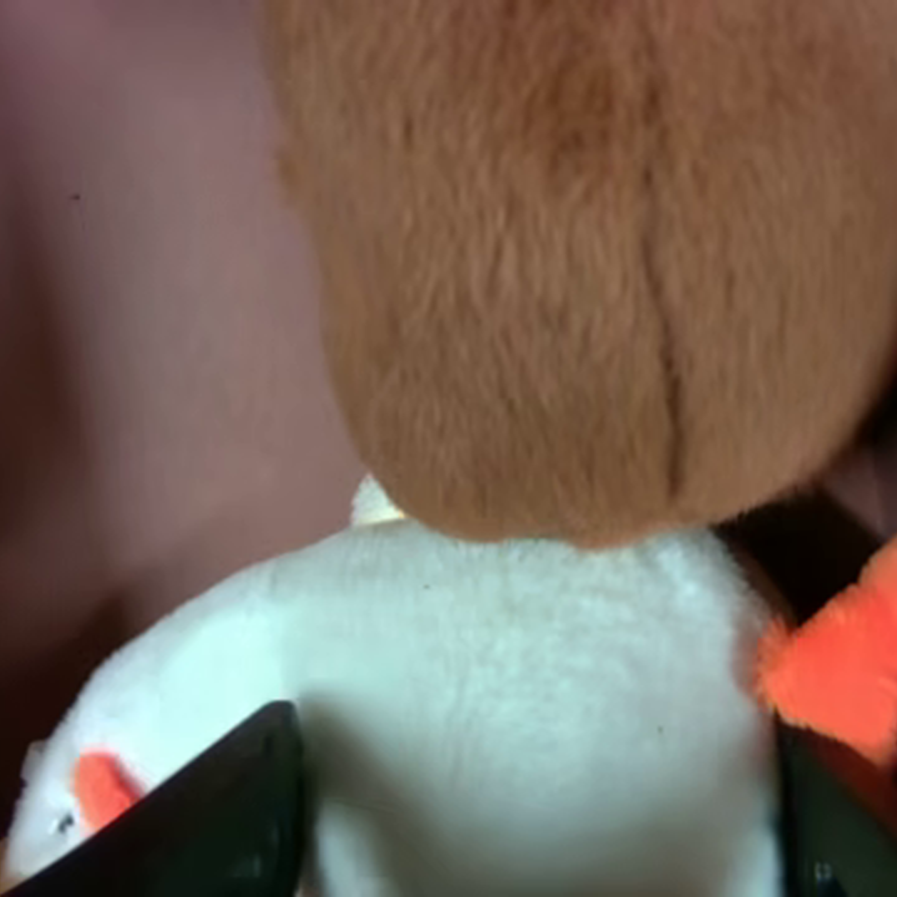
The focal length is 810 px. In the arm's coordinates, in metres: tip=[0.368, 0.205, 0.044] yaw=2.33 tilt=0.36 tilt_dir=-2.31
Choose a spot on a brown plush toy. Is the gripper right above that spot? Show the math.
Brown plush toy: at (566, 270)
Going straight down, the gripper lands at: (549, 742)
Gap right in the image ≈ 0.001 m
Gap up in the image ≈ 0.051 m
Image right, in the arm's axes = (cos(yaw), sin(yaw)) = (cos(2.33), sin(2.33)) = (-0.688, 0.725)
Image up, in the arm's axes = (-sin(yaw), cos(yaw)) = (-0.725, -0.688)
Move = gap right × image right + gap up × image up = 0.001 × (-0.688, 0.725) + 0.051 × (-0.725, -0.688) = (-0.038, -0.034) m
Target = tip + move = (0.368, 0.205) + (-0.038, -0.034) = (0.330, 0.171) m
Length of the move = √((-0.038)² + (-0.034)²) = 0.051 m
Lined up (within 0.02 m)? 0.051 ≥ 0.02, so no
